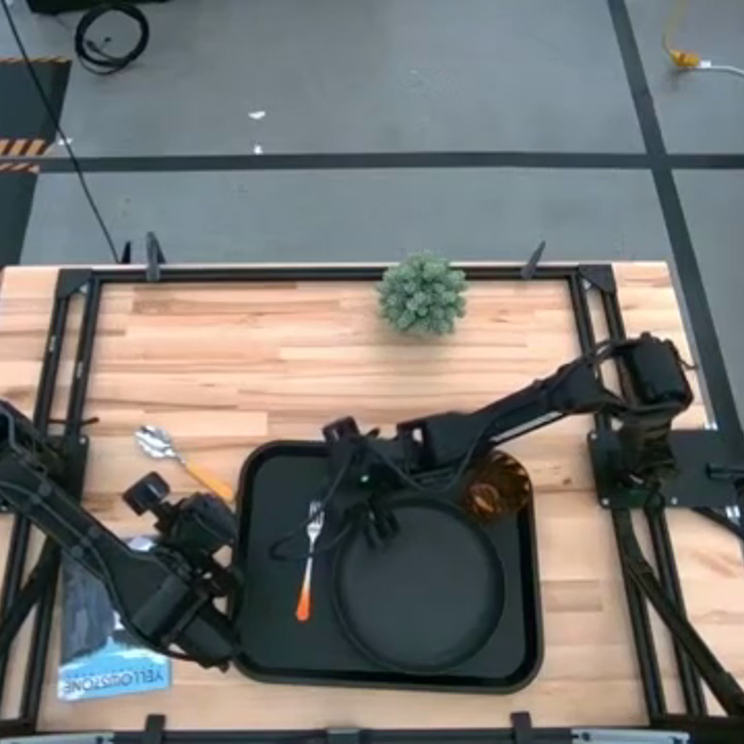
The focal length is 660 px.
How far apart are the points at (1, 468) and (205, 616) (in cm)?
26.4
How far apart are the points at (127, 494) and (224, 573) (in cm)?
15.1
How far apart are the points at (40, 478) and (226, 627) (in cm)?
25.9
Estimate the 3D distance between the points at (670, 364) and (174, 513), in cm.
58.3
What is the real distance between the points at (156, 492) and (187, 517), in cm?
5.2
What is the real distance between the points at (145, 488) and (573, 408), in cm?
49.1
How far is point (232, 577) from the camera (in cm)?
80.1
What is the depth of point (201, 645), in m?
0.692
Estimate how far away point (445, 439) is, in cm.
79.9
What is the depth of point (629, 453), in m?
0.899
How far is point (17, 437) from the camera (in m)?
0.650
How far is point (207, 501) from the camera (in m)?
0.751
